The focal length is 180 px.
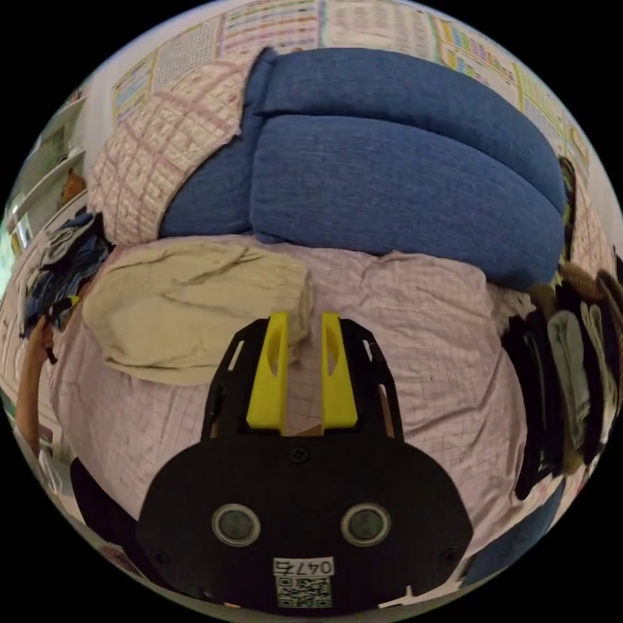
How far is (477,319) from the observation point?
34.3 cm

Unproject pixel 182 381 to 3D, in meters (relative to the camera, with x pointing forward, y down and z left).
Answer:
(0.264, 0.114, 0.236)

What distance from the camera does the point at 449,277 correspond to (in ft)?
1.193

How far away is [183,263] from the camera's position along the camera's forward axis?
44.7cm

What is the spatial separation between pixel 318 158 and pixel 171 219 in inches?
20.25

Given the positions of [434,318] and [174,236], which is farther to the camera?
[174,236]

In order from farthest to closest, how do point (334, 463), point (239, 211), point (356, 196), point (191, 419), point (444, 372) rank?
point (239, 211) → point (356, 196) → point (444, 372) → point (191, 419) → point (334, 463)

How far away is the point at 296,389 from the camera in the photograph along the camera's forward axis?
26.8 centimetres

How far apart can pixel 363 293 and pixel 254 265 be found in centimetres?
27.2

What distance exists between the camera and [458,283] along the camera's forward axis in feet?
1.161

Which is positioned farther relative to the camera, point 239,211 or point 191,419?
point 239,211

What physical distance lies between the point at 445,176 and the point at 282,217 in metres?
0.406

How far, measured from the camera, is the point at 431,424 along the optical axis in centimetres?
23.2

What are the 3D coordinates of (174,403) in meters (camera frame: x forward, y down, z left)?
(0.240, 0.149, 0.242)

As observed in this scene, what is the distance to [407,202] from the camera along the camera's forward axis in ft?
1.071

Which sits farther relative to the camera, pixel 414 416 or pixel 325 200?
pixel 325 200

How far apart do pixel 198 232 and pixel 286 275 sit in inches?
15.34

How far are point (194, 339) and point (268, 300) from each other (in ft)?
0.564

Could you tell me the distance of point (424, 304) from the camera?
37.2 centimetres

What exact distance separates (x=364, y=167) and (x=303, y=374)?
431 mm

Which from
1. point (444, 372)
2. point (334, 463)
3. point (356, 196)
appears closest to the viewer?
point (334, 463)

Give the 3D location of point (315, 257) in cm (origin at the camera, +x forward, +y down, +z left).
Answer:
(45.6, -15.2, 0.0)

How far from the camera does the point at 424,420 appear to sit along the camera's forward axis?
0.238 meters
